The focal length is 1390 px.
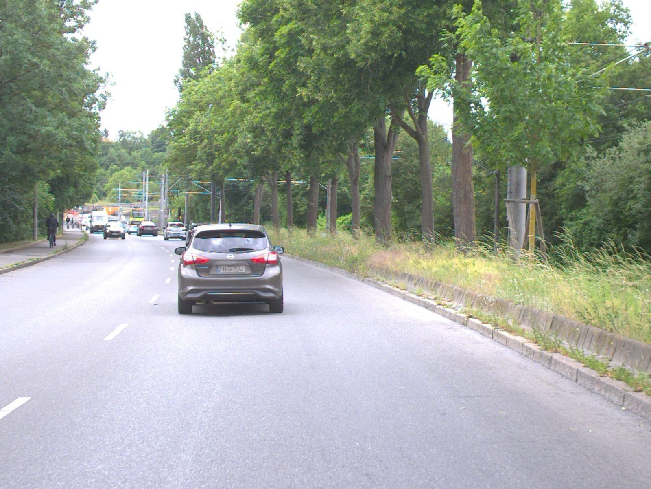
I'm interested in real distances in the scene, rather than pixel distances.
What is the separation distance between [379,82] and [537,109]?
8.95 meters

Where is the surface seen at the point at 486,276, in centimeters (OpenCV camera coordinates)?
(278, 56, 2409)

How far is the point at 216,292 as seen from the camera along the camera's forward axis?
22266 mm

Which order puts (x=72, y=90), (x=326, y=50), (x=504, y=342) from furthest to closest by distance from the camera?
(x=72, y=90), (x=326, y=50), (x=504, y=342)

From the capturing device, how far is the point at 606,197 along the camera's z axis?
2543 inches

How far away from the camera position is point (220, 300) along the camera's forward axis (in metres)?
22.4

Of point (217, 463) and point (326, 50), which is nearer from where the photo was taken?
point (217, 463)

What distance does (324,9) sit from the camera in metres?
37.6

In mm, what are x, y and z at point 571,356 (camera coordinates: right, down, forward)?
(2547, 1153, 14427)

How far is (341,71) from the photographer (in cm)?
3667

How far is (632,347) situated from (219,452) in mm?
5682

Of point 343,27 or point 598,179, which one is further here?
point 598,179

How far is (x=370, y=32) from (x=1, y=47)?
30147 millimetres

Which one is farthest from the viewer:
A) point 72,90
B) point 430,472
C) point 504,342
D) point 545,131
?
point 72,90

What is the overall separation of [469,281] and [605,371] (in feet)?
40.3

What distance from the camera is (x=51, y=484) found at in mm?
8111

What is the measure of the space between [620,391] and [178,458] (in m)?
4.47

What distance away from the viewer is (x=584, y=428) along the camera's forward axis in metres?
10.5

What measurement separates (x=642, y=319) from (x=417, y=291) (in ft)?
39.4

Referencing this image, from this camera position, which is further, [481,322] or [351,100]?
[351,100]

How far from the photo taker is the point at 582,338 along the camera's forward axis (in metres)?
15.4

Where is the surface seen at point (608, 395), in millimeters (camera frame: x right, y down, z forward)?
(2490, 1321, 12247)

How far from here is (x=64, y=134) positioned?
61021 millimetres
